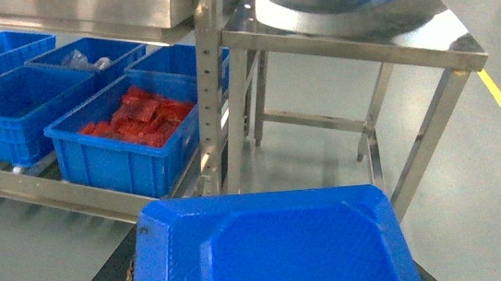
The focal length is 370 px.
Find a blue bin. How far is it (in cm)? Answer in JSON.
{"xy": [302, 269], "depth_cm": 6.5}
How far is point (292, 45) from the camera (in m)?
0.820
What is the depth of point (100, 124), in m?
1.139
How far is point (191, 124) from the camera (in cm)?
108.6
